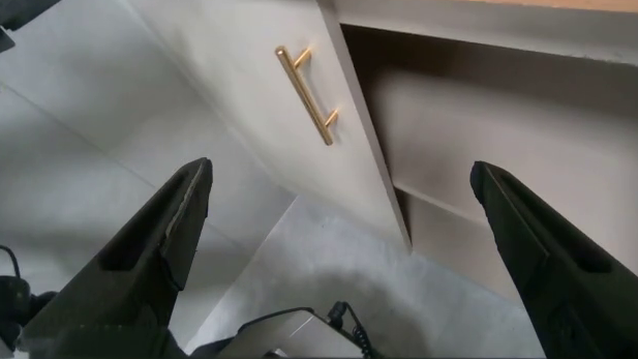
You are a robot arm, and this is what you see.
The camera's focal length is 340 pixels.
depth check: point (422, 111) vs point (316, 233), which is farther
point (316, 233)
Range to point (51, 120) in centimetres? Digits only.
51.4
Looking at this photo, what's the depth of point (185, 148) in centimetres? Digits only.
69.6
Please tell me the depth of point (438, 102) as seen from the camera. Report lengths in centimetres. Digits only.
59.7
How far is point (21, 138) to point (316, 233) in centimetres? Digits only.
73.9
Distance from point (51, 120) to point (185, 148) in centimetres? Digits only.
22.8
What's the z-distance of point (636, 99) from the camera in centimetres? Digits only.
48.8
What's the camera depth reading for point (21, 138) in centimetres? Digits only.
49.6
